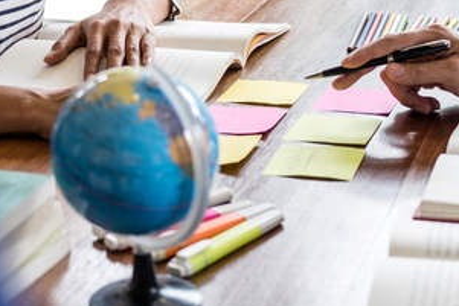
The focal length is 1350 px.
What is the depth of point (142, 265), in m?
0.891
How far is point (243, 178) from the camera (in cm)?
109.0
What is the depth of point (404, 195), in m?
1.059
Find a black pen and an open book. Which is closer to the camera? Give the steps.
Black pen: at (391, 58), depth ≈ 122.9 cm
Open book: at (171, 54), depth ≈ 135.9 cm
Depths: 122.9 < 135.9
Closer: black pen
